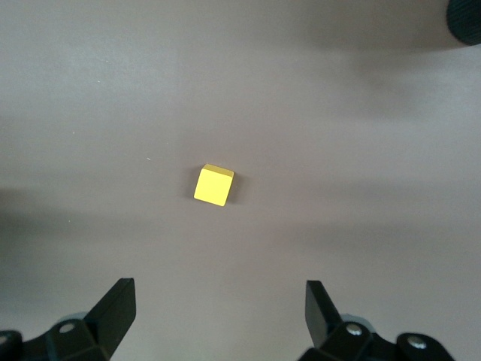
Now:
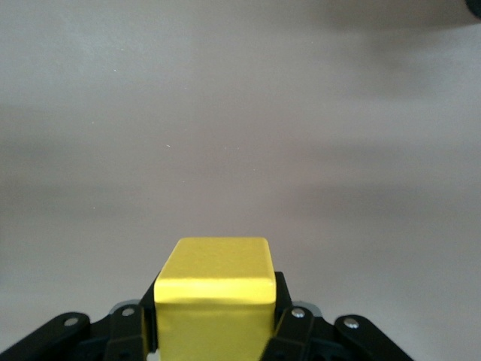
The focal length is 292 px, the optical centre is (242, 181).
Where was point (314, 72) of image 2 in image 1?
[298, 89]
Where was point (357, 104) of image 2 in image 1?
[342, 122]
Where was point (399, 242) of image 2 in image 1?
[390, 270]
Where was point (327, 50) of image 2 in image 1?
[311, 67]
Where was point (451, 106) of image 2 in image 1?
[439, 128]
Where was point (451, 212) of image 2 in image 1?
[444, 240]
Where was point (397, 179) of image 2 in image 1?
[385, 202]
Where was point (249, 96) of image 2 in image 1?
[232, 111]
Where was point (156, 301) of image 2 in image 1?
moved
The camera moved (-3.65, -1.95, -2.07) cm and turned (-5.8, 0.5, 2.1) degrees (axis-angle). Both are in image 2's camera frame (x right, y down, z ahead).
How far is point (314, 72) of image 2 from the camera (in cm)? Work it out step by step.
In image 1: (298, 89)
Lens distortion: small
With the camera's turn undone = (298, 89) rotated by (5.8, -0.5, -2.1) degrees = (293, 53)
Parallax in x = 293 - 314 = -21 px
Pixels from centre = 293 - 242 = 51 px
Depth = (focal length × move right - pixels from centre × move ahead) / parallax = (292 × (-3.65) - 51 × (-2.07)) / (-21) = (-1065.8 - (-105.57)) / (-21) = -960.23 / (-21) = 45.7 cm
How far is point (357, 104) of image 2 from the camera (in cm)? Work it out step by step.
In image 1: (342, 122)
Lens distortion: small
With the camera's turn undone = (342, 122) rotated by (5.8, -0.5, -2.1) degrees = (339, 87)
Parallax in x = 339 - 357 = -18 px
Pixels from centre = 339 - 242 = 97 px
Depth = (focal length × move right - pixels from centre × move ahead) / parallax = (292 × (-3.65) - 97 × (-2.07)) / (-18) = (-1065.8 - (-200.79)) / (-18) = -865.01 / (-18) = 48.1 cm
